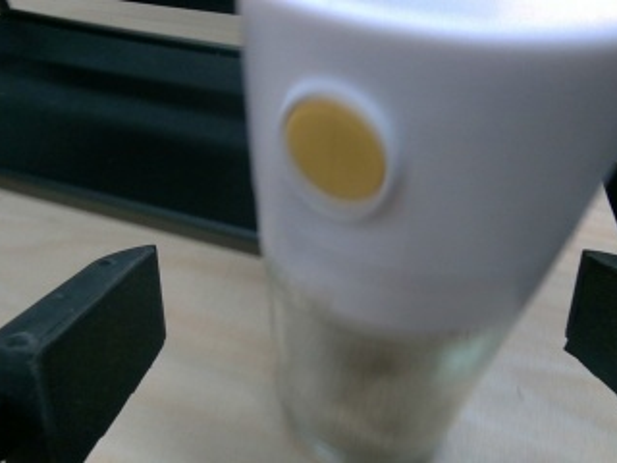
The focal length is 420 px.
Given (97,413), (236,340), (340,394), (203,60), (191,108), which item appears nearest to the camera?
(97,413)

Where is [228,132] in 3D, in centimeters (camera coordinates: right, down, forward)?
(-5.4, -6.7, 28.5)

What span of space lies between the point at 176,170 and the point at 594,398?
0.787 feet

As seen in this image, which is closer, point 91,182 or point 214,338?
point 214,338

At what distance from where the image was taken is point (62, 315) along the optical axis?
6.4 cm

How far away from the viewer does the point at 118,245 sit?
225mm

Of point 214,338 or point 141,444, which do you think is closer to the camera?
point 141,444

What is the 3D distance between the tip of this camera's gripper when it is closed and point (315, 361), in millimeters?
37

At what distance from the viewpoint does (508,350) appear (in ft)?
0.612

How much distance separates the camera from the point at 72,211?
0.799 feet

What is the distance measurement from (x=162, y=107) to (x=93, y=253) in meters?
0.134

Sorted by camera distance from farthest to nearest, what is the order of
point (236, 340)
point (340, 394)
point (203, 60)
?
point (203, 60), point (236, 340), point (340, 394)

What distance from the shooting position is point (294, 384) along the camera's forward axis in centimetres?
14.5

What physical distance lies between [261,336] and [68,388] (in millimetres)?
130

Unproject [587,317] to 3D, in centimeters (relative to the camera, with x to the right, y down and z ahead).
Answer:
(5.6, 1.7, 8.2)

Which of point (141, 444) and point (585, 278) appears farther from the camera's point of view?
point (141, 444)

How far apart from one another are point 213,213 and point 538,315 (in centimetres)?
17.4

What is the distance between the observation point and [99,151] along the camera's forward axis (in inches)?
10.42

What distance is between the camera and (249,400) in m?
0.168

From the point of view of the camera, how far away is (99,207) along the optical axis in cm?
23.9

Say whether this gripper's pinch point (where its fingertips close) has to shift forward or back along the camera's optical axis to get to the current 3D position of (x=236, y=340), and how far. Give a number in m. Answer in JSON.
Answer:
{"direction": "forward", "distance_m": 0.075}

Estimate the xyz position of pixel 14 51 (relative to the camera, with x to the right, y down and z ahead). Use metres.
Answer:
(-0.255, -0.157, 0.372)

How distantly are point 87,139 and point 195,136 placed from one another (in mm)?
68

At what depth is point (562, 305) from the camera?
8.06 inches

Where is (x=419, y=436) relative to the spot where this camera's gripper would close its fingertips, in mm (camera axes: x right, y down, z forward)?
(25, 65, 31)

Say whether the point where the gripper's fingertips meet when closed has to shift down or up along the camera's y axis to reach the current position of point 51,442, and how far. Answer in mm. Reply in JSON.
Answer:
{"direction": "down", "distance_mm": 23}

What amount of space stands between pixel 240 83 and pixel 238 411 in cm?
25.8
